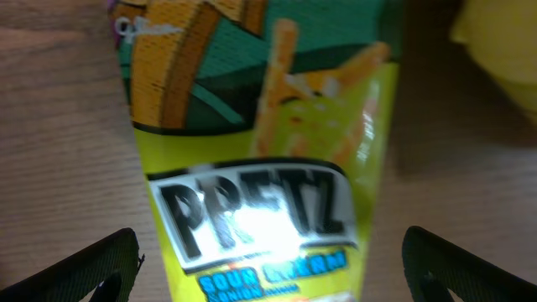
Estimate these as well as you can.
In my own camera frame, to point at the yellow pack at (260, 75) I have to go up.
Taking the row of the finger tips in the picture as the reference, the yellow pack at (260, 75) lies above it.
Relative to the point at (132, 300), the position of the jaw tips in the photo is higher.
